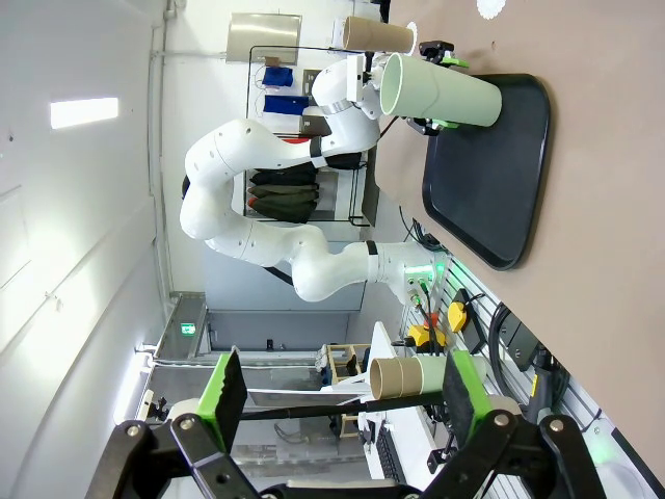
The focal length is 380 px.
Q1. Report the point-to-point distance between pixel [227, 36] and the tray at [499, 167]. (in centimeters) Number only.
A1. 414

Q2. Report the point-to-point distance between pixel [554, 73] and pixel [506, 259]. (in centimeters) Number only.
A2. 25

Q3. Report the point-to-point distance between pixel [72, 386] and pixel [18, 313]. (in centimeters) Number only.
A3. 99

Q4. Report the point-to-point distance between pixel [219, 80] and pixel [163, 105]. (in centimeters) Number only.
A4. 72

Q5. From where the camera is, is pixel [18, 313] the more distant one compared to the tray at [499, 167]? Reply YES or NO.
A5. YES

Q6. Out of pixel [219, 80] and pixel [72, 386], which is closer in?
A6. pixel [72, 386]

Q7. Please tell me the depth of pixel [163, 105] as seen from the camera. (in centimeters) Number only.
A7. 378

Q8. How far does the camera sit from pixel [506, 259], in centimeters? Number only.
A8. 47

